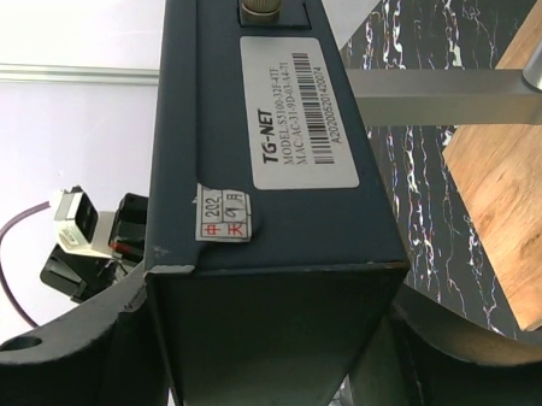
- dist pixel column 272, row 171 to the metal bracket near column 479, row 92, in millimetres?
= 278
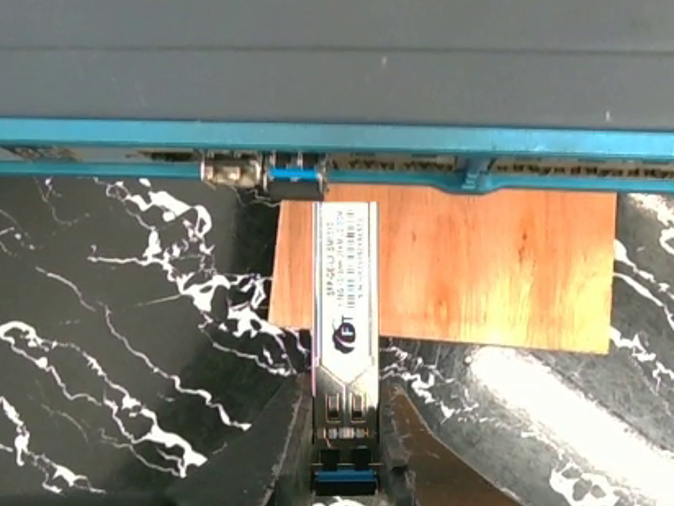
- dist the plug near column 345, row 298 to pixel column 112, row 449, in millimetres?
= 361
